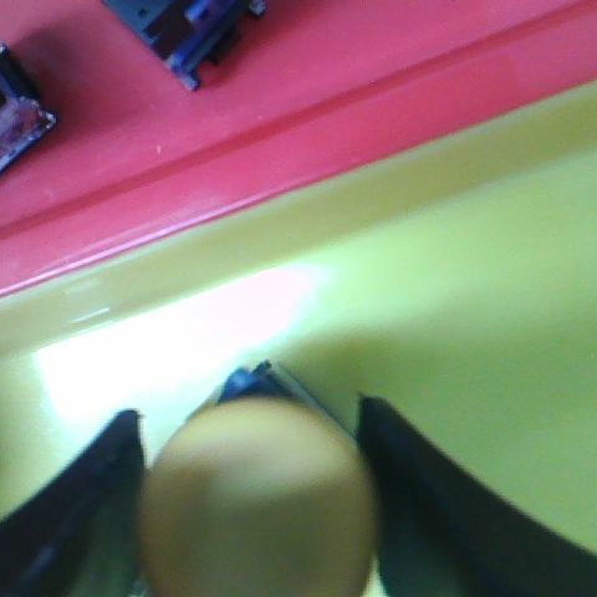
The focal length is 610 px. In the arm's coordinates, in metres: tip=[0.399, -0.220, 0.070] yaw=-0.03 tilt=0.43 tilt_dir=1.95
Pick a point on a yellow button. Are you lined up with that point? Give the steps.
Yellow button: pixel (258, 504)
Spot straight below the gripper: (260, 452)
Offset right in the picture ≈ 0.004 m
Offset up in the picture ≈ -0.001 m
Picture right, in the arm's axes = (cos(yaw), sin(yaw)) = (cos(-0.03), sin(-0.03)) = (1.000, -0.030)
Picture up, in the arm's axes = (-sin(yaw), cos(yaw)) = (0.030, 1.000)
Move = offset right × picture right + offset up × picture up = 0.004 × (1.000, -0.030) + (-0.001) × (0.030, 1.000) = (0.004, -0.001) m
New position = tip + move = (0.399, -0.220) + (0.004, -0.001) = (0.403, -0.221) m
Length of the move = √(0.004² + (-0.001)²) = 0.004 m
Lined up (within 0.02 m)? 0.004 < 0.02, so yes
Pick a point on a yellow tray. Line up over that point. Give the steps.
Yellow tray: pixel (498, 323)
Spot straight below the gripper: (260, 452)
Offset right in the picture ≈ 0.054 m
Offset up in the picture ≈ 0.022 m
Picture right, in the arm's axes = (cos(yaw), sin(yaw)) = (cos(-0.03), sin(-0.03)) = (1.000, -0.030)
Picture up, in the arm's axes = (-sin(yaw), cos(yaw)) = (0.030, 1.000)
Move = offset right × picture right + offset up × picture up = 0.054 × (1.000, -0.030) + 0.022 × (0.030, 1.000) = (0.055, 0.020) m
New position = tip + move = (0.399, -0.220) + (0.055, 0.020) = (0.454, -0.200) m
Length of the move = √(0.055² + 0.020²) = 0.059 m
Lined up already (within 0.02 m)? 0.059 ≥ 0.02, so no
